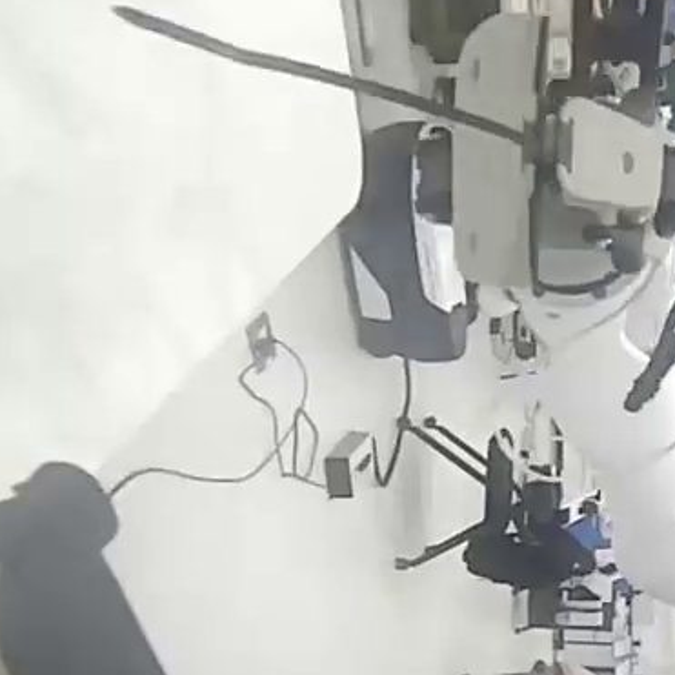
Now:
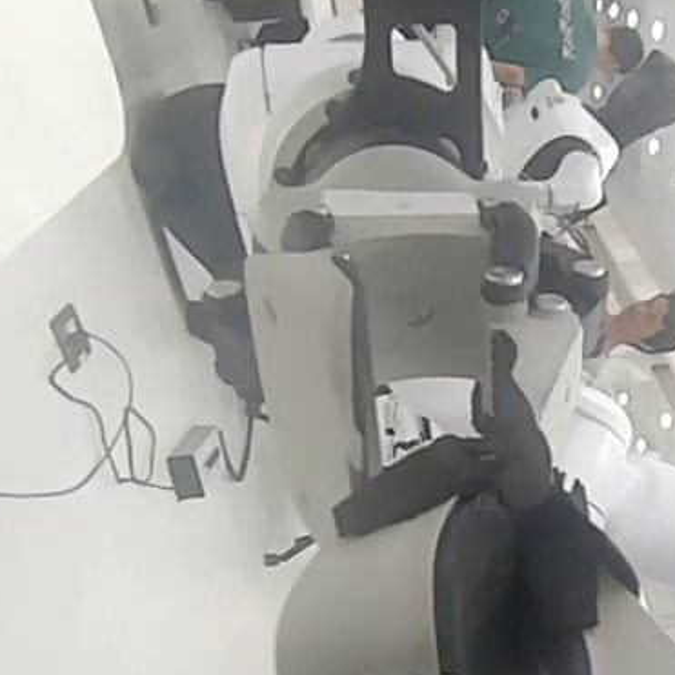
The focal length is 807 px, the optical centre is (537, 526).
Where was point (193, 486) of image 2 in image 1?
[344, 487]
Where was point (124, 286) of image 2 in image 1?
[311, 298]
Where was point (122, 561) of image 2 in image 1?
[276, 547]
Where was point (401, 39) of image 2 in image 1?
moved
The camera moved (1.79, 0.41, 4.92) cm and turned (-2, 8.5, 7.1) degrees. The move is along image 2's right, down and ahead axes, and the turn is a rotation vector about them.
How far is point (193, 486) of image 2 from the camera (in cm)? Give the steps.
In image 1: (344, 487)
Lens distortion: small
Corrected for the turn = (344, 487) rotated by (2, -8.5, -7.1) degrees = (206, 489)
Disparity in x = 206 − 193 = 13 px
Pixels from centre = 206 − 537 = -331 px
Depth = (focal length × move right − pixels from centre × move ahead) / disparity = (807 × 1.79 − (-331) × 4.92) / 13 = (1444.53 − (-1628.52)) / 13 = 3073.05 / 13 = 236.4 cm
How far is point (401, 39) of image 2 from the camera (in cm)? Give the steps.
In image 1: it moved, so can't triangulate
Depth ≈ 23.4 cm
